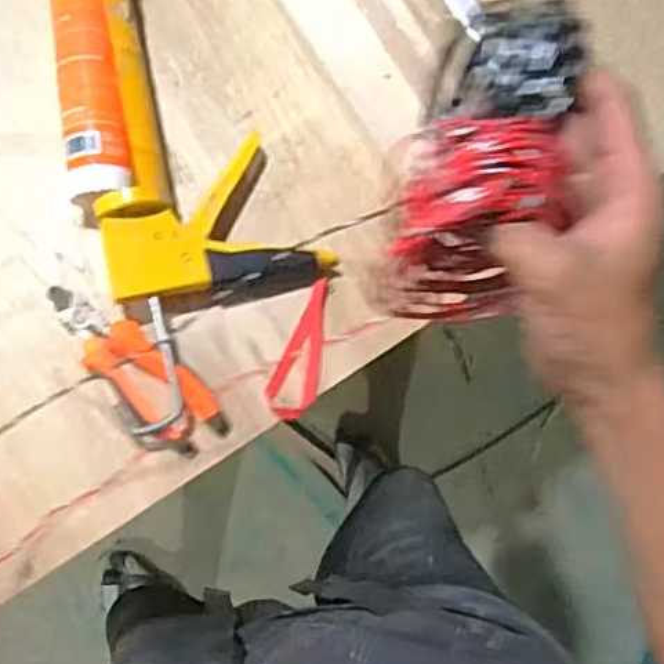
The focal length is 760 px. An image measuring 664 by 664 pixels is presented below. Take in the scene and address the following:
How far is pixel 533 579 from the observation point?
5.055 ft

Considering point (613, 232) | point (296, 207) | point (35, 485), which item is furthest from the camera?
point (296, 207)

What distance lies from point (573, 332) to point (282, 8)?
43.1cm

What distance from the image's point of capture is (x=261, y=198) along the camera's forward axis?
61.2cm

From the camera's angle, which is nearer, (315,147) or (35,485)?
(35,485)

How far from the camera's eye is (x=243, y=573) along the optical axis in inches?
56.69

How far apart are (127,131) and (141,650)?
0.45 meters

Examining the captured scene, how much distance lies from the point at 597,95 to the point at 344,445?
117.9 cm

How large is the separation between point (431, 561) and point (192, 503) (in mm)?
931

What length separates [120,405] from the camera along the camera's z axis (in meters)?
0.56

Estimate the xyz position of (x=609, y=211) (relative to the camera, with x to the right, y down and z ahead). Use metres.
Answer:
(0.114, -0.049, 0.325)

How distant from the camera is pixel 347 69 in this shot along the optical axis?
62.8 centimetres

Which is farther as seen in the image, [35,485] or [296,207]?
[296,207]

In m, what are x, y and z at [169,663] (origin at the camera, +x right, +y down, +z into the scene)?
(-0.132, 0.268, 0.598)

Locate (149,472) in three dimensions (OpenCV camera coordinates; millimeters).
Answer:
(-140, 108, 573)

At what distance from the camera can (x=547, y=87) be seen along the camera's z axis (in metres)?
0.32

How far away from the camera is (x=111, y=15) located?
1.838ft

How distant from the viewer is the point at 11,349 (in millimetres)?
569

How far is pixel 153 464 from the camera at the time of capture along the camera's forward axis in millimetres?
573

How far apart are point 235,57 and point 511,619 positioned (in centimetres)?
47.4

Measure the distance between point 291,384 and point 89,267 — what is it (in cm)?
18.0

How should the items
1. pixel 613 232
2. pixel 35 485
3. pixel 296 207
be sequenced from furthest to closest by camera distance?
pixel 296 207, pixel 35 485, pixel 613 232

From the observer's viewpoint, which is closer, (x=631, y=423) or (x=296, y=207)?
(x=631, y=423)
